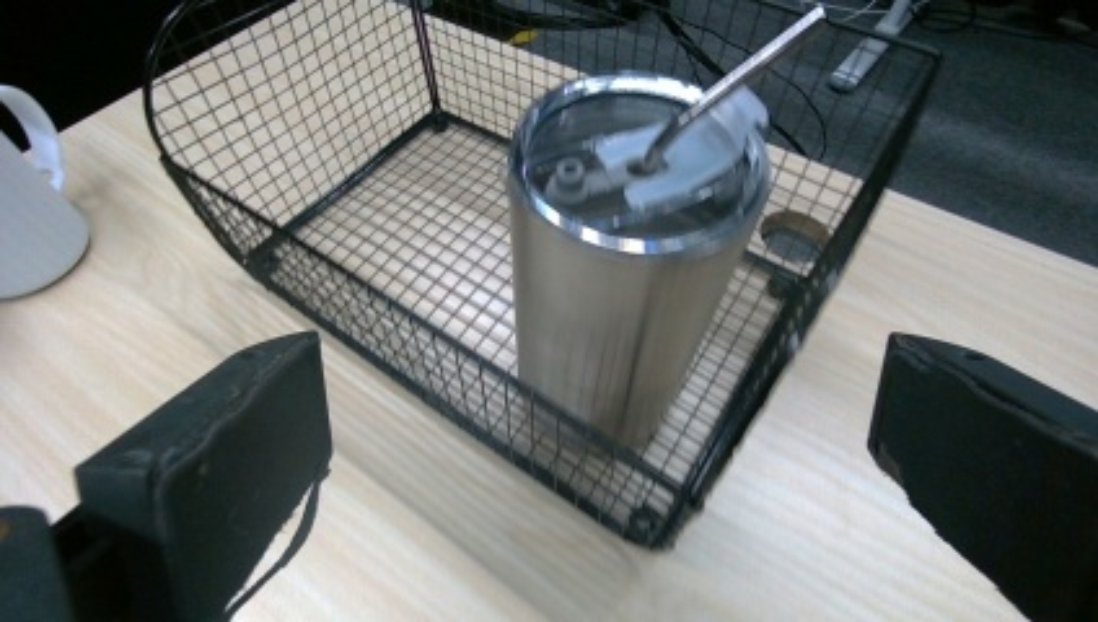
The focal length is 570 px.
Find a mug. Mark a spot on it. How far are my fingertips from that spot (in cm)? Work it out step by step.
Where the fingertips would meet: at (592, 343), depth: about 11.2 cm
Mug: at (42, 226), depth: about 35.9 cm
Ahead = object depth - fingertip depth = 35.9 - 11.2 = 24.7 cm
Right of the fingertips: about -33.4 cm
Down from the fingertips: about -6.0 cm
Straight-line distance = sqrt(ahead^2 + right^2 + down^2) = sqrt(24.7^2 + (-33.4)^2 + (-6.0)^2) = 42.0 cm
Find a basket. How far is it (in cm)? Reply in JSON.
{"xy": [332, 110], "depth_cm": 48.1}
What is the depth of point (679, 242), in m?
0.166
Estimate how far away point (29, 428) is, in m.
0.319
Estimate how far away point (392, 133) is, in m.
0.460
